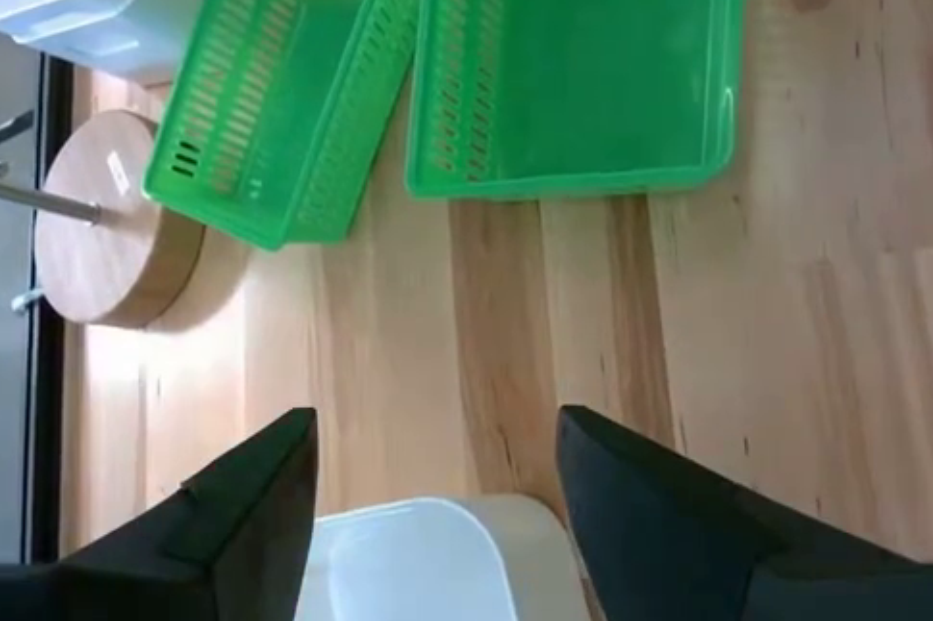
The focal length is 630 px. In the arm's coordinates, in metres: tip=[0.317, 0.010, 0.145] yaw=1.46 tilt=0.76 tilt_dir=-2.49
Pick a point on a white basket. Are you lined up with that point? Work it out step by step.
White basket: pixel (414, 585)
Where the gripper would land if lowered vertically: (644, 437)
Offset right in the picture ≈ -0.106 m
Offset up in the picture ≈ -0.068 m
Picture right, in the arm's axes = (cos(yaw), sin(yaw)) = (cos(1.46), sin(1.46)) = (0.111, 0.994)
Picture up, in the arm's axes = (-sin(yaw), cos(yaw)) = (-0.994, 0.111)
Move = offset right · picture right + offset up · picture up = -0.106 · (0.111, 0.994) + (-0.068) · (-0.994, 0.111) = (0.056, -0.113) m
Target = tip + move = (0.317, 0.010) + (0.056, -0.113) = (0.373, -0.103) m
Distance to move = √(0.056² + (-0.113)²) = 0.126 m
Lined up (within 0.02 m)? 0.126 ≥ 0.02, so no
